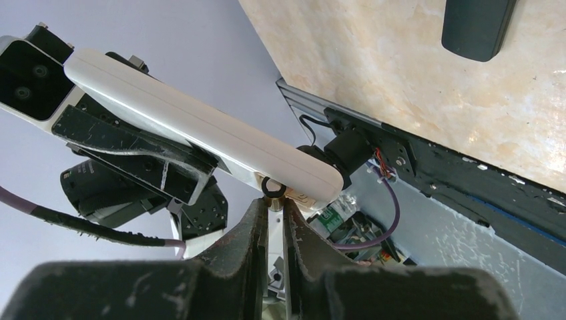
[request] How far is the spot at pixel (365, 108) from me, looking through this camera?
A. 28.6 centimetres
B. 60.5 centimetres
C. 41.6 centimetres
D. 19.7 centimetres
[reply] C
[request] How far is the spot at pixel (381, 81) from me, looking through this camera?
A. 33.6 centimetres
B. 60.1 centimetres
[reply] A
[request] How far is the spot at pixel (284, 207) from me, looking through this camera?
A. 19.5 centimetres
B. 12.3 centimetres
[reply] B
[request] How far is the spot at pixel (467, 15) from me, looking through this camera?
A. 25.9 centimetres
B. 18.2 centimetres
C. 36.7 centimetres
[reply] B
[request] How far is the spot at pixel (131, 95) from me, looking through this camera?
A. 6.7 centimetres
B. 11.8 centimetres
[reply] B
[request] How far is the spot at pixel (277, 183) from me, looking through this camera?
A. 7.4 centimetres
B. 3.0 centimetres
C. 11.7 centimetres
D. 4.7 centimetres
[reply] C
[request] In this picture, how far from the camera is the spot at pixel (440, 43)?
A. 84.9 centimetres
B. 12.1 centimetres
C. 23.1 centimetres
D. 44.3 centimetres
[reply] C
